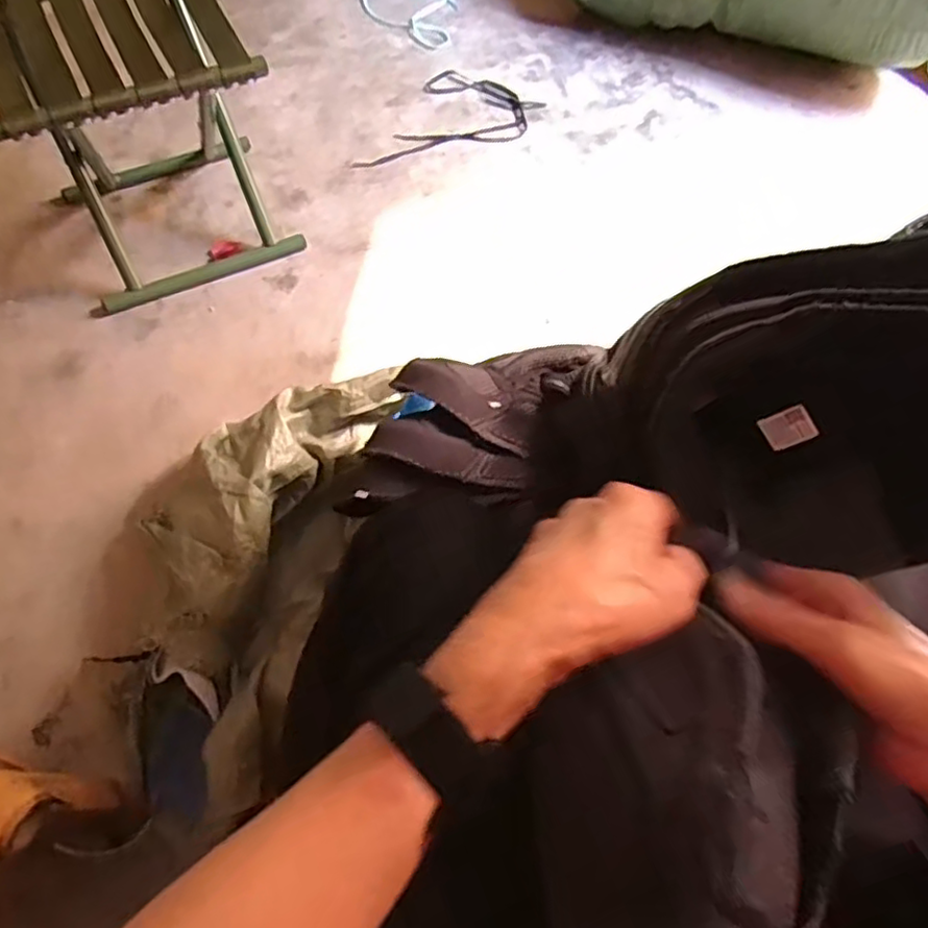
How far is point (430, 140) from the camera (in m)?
1.180
